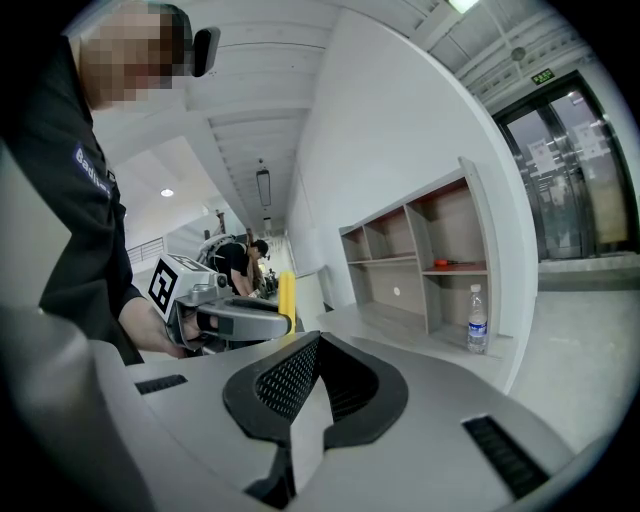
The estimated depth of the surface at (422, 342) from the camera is 17 inches.
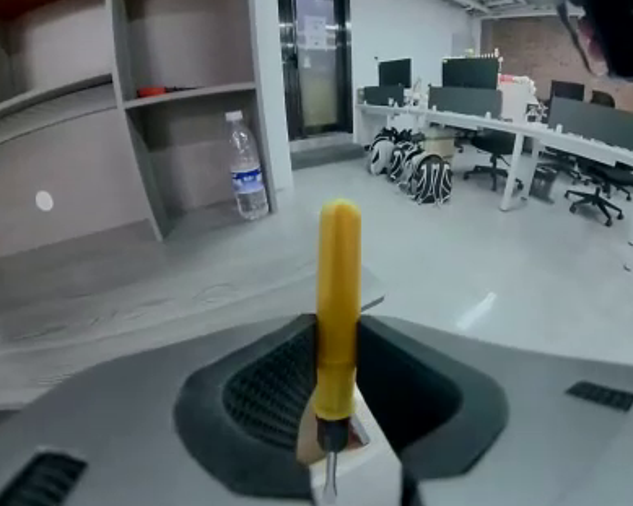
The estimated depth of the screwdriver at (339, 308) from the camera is 4 inches.
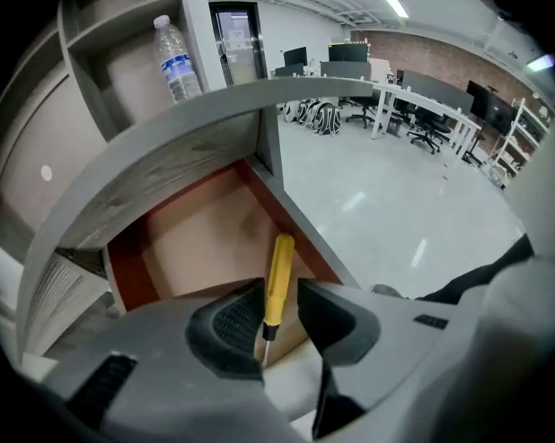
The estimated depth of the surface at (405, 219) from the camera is 32 inches.
